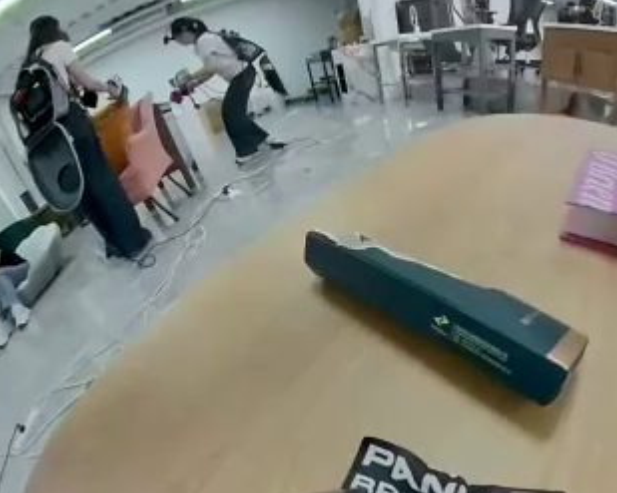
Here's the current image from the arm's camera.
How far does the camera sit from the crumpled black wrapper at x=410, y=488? It's roughly 8.9 centimeters from the lens.
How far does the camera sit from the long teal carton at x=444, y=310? It's roughly 12.0 centimeters from the lens.
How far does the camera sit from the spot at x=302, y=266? It's roughly 24.4 centimeters from the lens.
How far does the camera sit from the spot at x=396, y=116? It's roughly 301.2 centimeters from the lens.
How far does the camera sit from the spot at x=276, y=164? It's roughly 252.3 centimeters from the lens.
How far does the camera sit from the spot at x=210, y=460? It's roughly 13.3 centimeters from the lens.
